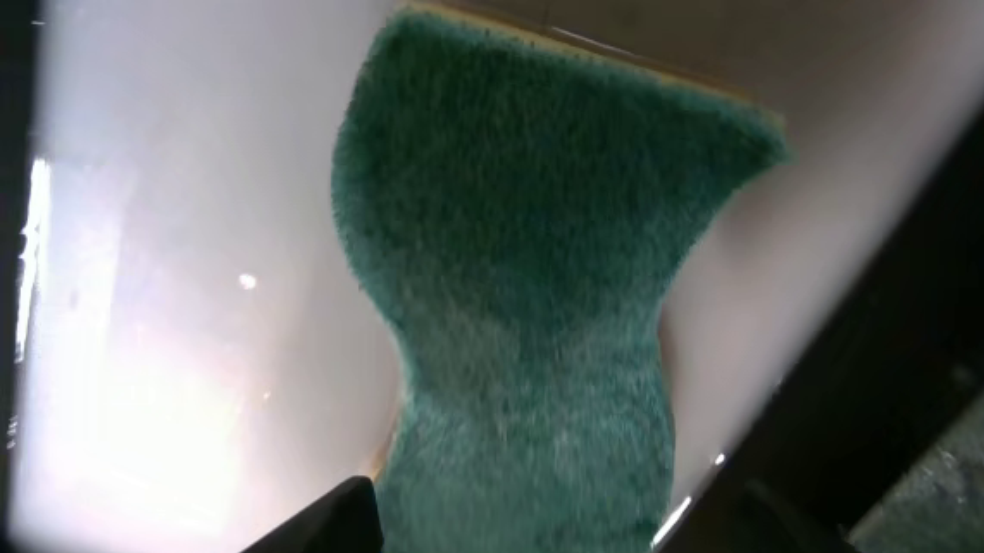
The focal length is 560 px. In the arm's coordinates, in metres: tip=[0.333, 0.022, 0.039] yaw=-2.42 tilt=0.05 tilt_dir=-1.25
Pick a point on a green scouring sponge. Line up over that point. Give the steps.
Green scouring sponge: at (541, 166)
Going straight down, the gripper lands at: (550, 446)
Offset right in the image ≈ -0.001 m
Offset up in the image ≈ 0.054 m
Image right, in the arm's axes = (cos(yaw), sin(yaw)) = (cos(-2.42), sin(-2.42)) = (-0.751, -0.661)
Image up, in the arm's axes = (-sin(yaw), cos(yaw)) = (0.661, -0.751)
Move = offset right × image right + offset up × image up = -0.001 × (-0.751, -0.661) + 0.054 × (0.661, -0.751) = (0.036, -0.040) m
Goal = tip + move = (0.333, 0.022) + (0.036, -0.040) = (0.369, -0.018) m
Length of the move = √(0.036² + (-0.040)²) = 0.054 m
Already lined up (within 0.02 m)? 0.054 ≥ 0.02, so no
